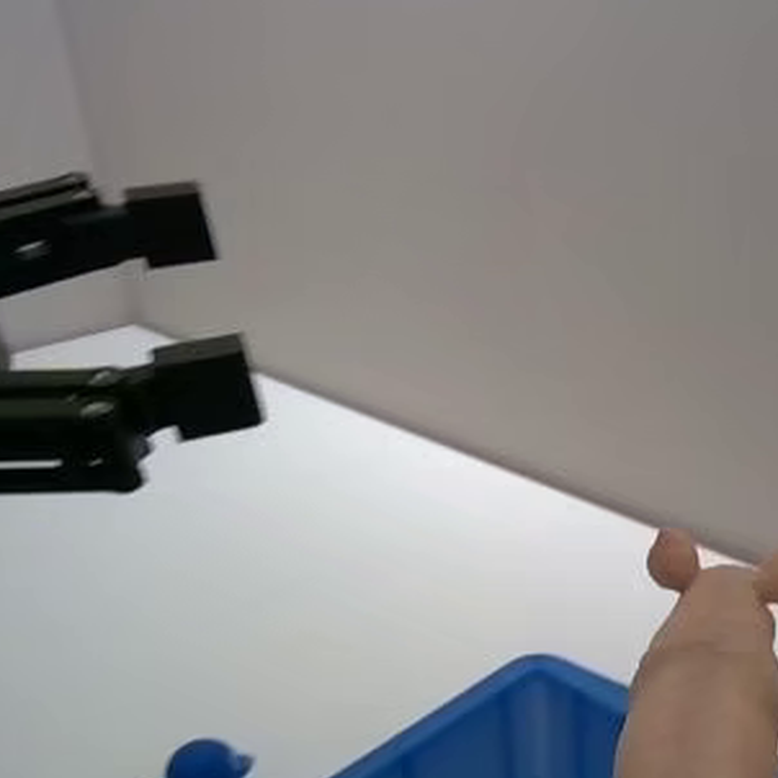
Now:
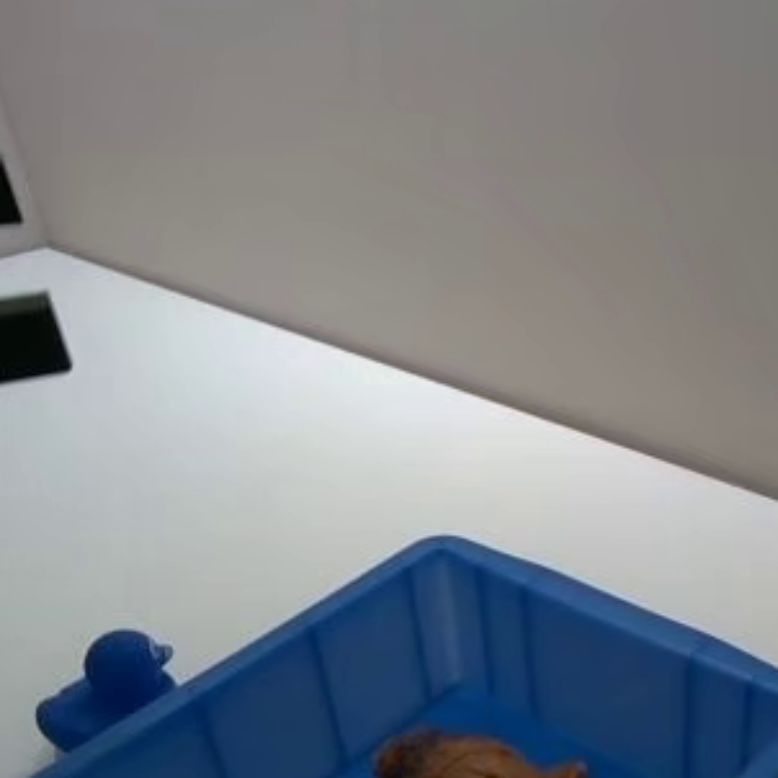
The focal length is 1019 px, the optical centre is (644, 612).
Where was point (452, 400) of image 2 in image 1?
[539, 496]
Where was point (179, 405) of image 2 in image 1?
[268, 491]
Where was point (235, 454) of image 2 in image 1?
[323, 544]
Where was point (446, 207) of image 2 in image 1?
[545, 306]
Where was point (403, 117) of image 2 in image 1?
[507, 218]
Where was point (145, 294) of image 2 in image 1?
hidden
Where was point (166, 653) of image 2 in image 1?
[246, 763]
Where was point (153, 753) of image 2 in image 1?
out of view
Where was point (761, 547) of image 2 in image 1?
out of view
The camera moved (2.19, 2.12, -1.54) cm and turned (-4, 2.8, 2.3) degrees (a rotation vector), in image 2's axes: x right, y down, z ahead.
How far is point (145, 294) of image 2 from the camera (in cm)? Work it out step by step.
In image 1: hidden, so can't triangulate
Estimated depth ≈ 79.3 cm
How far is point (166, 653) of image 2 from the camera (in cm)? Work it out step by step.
In image 1: (246, 763)
Lens distortion: small
Without the rotation = (246, 763) rotated by (4, -2.8, -2.3) degrees = (196, 710)
Disparity in y = 710 − 653 = 57 px
Pixels from centre = 710 − 612 = 98 px
Depth = (focal length × move down − pixels from centre × move ahead) / disparity = (1019 × 2.12 − 98 × (-1.54)) / 57 = (2160.28 − (-150.92)) / 57 = 2311.2 / 57 = 40.5 cm
